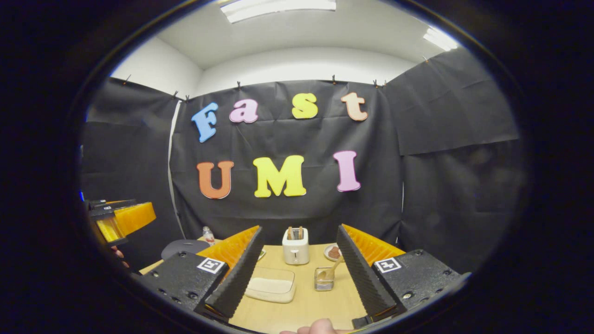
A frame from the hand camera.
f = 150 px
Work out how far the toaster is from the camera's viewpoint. The estimated depth of the toaster from the camera is 604 mm.
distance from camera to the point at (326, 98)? The estimated depth of the point at (326, 98) from the camera is 1095 mm.
